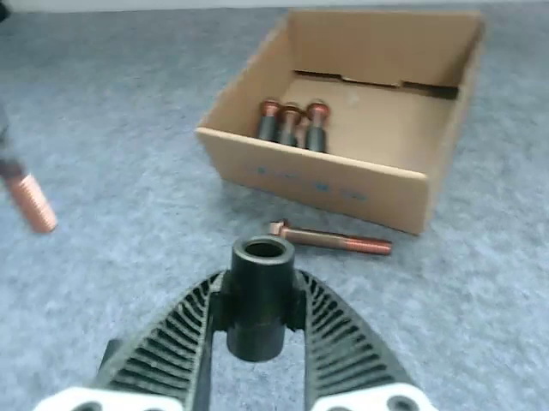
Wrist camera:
Set the gripper width for the sleeve: how wide is it?

about 21 mm

Tell me how far into the scene the sleeve sits, measured from the camera.

about 109 mm

Estimate the actual length of the sleeve.

about 36 mm

